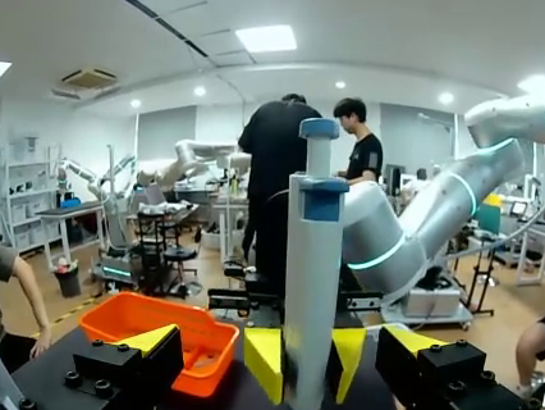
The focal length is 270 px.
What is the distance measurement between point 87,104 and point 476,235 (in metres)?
5.781

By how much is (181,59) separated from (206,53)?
386 millimetres

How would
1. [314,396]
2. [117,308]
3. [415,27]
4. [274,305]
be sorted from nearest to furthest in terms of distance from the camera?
[314,396]
[274,305]
[117,308]
[415,27]

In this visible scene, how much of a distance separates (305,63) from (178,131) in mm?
3409

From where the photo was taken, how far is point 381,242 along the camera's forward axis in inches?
13.47

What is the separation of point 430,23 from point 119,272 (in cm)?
386.2

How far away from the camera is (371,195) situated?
34.9 centimetres

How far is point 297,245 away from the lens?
4.25 inches

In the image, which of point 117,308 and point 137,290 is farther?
point 137,290

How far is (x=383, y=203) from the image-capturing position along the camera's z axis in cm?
34.9

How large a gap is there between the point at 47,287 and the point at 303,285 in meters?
3.249

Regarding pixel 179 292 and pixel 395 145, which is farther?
pixel 395 145

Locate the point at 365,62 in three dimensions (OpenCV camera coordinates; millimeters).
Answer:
(1213, -1932, 3124)

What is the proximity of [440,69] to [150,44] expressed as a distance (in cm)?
362.6

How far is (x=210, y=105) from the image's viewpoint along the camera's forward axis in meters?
5.368

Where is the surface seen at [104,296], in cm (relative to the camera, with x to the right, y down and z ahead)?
(-158.5, 81.9, 208.5)

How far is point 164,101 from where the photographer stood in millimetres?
4911

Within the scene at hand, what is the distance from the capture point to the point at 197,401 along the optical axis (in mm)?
333

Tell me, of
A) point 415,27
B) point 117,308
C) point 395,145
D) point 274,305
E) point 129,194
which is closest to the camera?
point 274,305

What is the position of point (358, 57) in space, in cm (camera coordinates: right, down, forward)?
(108.4, -192.1, 299.5)

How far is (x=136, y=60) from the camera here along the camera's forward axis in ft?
9.435

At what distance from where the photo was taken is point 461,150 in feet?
14.989
